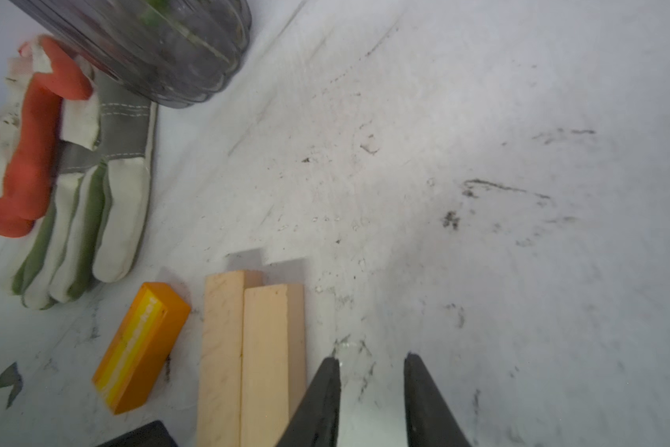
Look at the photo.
Teleop here, how wide is the orange block at x=140, y=348 so I can set the jaws?
Answer: 3.1 cm.
How far from the camera would you say the orange block at x=140, y=348 is?
Answer: 14.2 cm.
